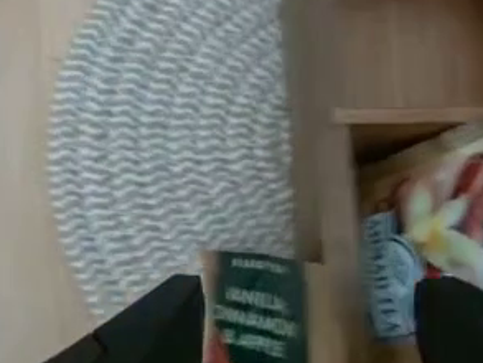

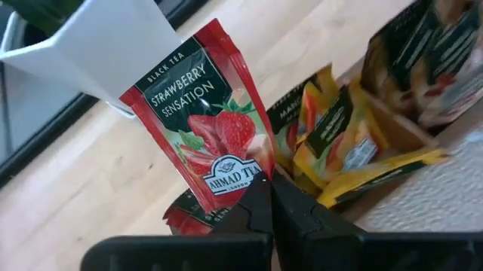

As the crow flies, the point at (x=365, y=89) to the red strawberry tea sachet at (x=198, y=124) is 10.1 cm.
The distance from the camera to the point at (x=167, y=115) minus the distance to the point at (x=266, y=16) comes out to -20.1 cm.
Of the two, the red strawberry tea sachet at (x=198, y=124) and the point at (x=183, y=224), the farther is the point at (x=183, y=224).
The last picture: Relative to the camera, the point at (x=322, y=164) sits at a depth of 14.5 cm.
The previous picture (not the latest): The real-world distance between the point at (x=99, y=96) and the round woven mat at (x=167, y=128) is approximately 2.6 cm.
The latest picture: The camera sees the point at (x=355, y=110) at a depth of 14.4 cm.
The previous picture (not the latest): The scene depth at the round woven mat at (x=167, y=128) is 18.2 cm.
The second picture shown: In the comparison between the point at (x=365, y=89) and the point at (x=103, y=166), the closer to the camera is the point at (x=365, y=89).
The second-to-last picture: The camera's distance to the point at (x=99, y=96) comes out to 18.4 cm.
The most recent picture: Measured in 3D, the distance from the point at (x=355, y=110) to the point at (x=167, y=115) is 10.7 cm.
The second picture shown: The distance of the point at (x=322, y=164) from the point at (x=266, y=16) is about 23.8 cm.
